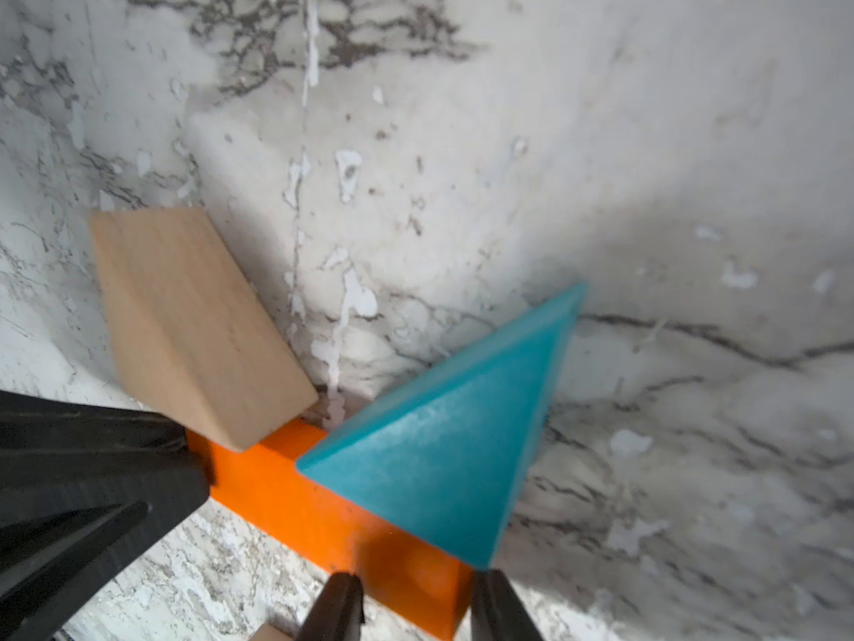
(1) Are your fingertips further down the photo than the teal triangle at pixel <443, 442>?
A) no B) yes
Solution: B
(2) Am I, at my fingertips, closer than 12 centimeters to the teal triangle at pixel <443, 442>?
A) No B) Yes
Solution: B
